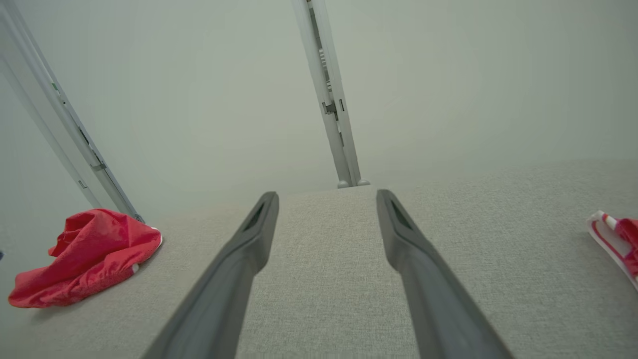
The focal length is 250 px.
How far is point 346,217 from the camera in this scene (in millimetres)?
390

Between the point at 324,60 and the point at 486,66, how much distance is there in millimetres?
414

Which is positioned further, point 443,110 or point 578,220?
point 443,110

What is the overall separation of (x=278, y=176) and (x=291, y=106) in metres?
0.260

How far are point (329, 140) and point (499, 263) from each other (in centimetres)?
60.5

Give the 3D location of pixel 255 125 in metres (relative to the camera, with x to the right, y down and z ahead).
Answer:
(-0.212, -0.178, 0.827)

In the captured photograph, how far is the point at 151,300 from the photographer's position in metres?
0.333

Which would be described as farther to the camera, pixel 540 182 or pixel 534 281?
pixel 540 182

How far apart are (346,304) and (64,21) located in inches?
50.24

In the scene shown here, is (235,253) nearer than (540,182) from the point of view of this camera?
Yes

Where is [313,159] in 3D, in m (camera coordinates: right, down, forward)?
(-0.019, -0.063, 0.838)

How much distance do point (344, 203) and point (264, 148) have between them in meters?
0.501

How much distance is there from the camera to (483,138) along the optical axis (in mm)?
679

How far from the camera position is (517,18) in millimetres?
546

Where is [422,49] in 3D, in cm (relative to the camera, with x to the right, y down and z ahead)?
(26.3, -32.7, 61.8)

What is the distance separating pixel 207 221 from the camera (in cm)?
51.7

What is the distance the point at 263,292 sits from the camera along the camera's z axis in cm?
29.3

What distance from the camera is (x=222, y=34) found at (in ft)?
2.357

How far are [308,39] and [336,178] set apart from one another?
17.05 inches

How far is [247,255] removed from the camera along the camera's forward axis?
81mm

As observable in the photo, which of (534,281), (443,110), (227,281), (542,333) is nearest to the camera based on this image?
(227,281)

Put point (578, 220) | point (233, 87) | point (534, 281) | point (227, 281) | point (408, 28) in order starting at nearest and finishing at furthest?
1. point (227, 281)
2. point (534, 281)
3. point (578, 220)
4. point (408, 28)
5. point (233, 87)

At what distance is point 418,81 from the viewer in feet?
2.138
